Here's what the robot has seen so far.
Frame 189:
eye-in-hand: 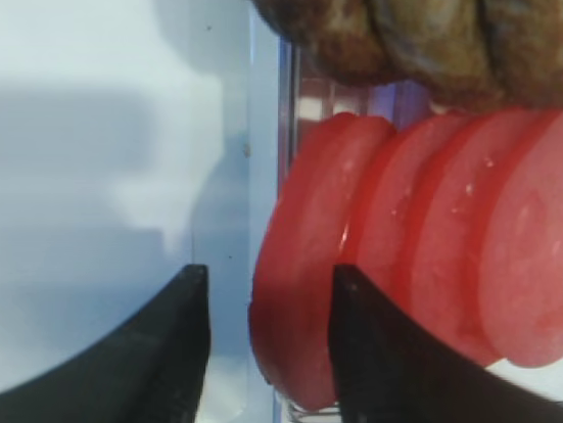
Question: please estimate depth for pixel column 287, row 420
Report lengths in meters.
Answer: 0.205m

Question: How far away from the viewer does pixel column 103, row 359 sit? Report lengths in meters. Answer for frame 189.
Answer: 0.076m

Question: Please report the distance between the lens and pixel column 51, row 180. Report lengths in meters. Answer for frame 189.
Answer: 0.160m

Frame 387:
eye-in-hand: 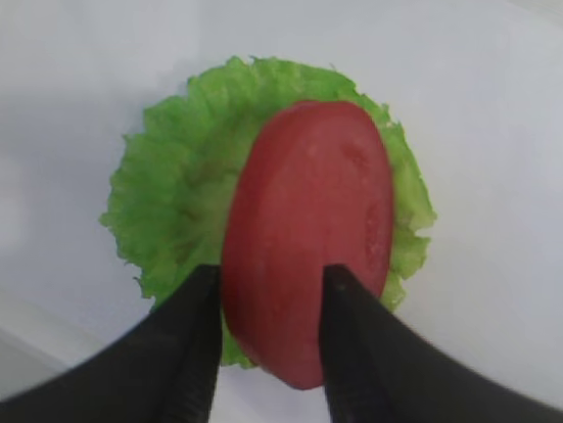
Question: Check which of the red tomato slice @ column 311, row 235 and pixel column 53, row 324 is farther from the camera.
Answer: Pixel column 53, row 324

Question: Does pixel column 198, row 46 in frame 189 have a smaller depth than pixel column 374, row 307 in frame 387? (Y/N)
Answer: N

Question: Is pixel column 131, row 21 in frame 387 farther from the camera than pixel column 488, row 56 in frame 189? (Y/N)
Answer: Y

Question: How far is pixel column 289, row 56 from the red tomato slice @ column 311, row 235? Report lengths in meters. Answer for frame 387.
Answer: 0.101m

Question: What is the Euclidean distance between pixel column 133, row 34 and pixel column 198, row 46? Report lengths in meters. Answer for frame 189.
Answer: 0.019m

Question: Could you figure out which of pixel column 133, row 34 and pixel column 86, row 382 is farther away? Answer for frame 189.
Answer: Pixel column 133, row 34

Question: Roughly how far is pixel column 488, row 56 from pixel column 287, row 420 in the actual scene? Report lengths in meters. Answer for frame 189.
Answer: 0.159m

